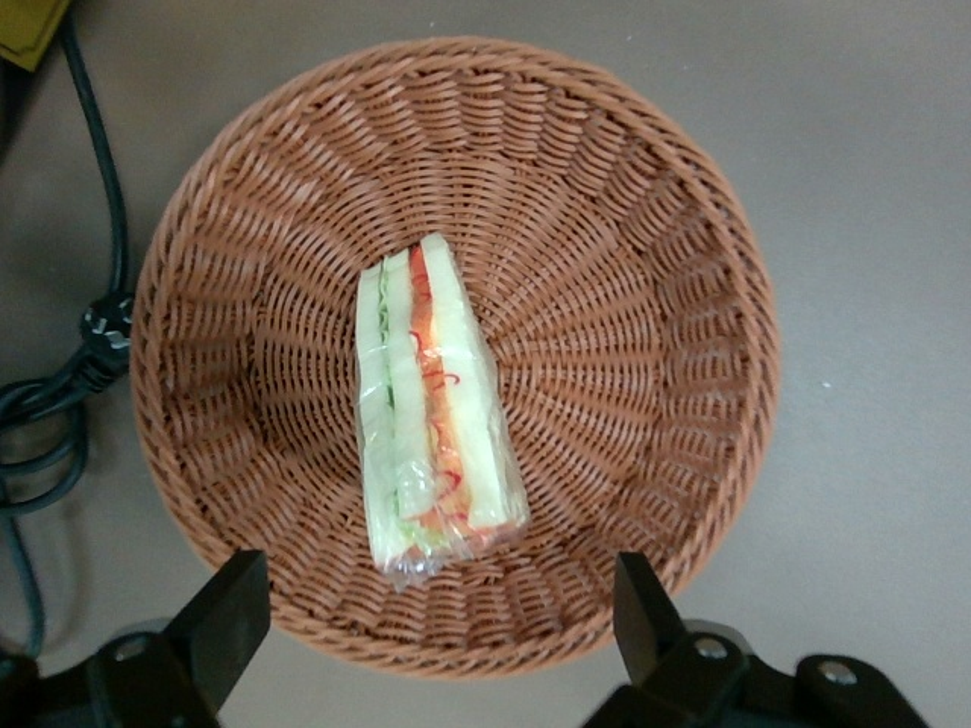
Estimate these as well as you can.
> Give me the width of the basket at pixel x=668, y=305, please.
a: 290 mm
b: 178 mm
a
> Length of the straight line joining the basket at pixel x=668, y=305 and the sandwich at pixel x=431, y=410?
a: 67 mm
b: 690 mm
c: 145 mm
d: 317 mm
c
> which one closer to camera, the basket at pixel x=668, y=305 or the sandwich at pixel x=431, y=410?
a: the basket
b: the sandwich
b
